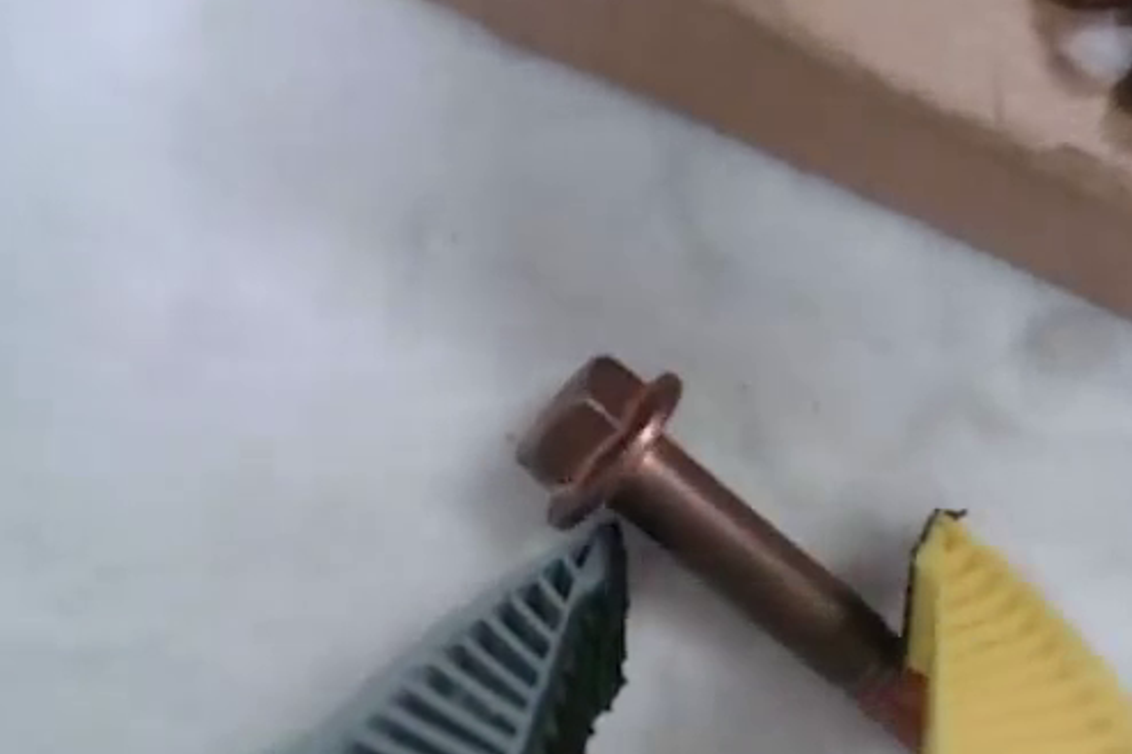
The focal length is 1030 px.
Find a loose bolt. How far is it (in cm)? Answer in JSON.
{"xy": [713, 523], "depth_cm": 12.4}
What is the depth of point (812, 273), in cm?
14.5
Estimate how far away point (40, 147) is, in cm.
11.7
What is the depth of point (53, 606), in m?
0.116
